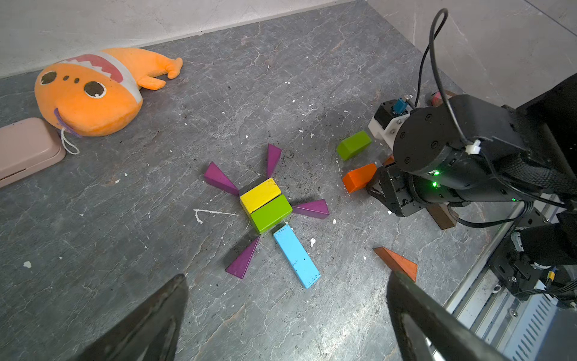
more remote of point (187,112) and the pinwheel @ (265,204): Point (187,112).
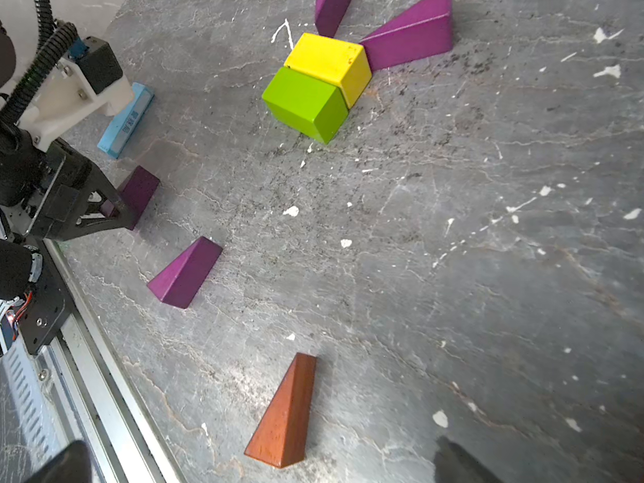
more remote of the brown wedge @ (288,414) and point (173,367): Point (173,367).
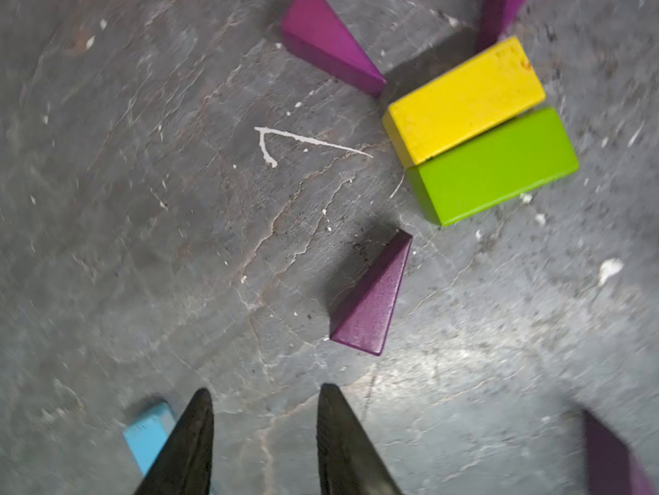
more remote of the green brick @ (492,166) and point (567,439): Point (567,439).
